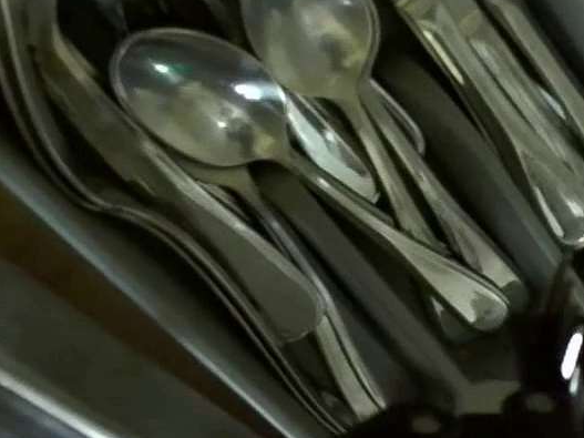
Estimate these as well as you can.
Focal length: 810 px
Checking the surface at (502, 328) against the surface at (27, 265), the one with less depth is the surface at (27, 265).
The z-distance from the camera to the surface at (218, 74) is 270 millimetres.
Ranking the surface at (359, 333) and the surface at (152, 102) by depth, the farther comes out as the surface at (359, 333).
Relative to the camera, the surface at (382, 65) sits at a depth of 302 millimetres.
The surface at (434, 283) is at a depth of 332 millimetres.
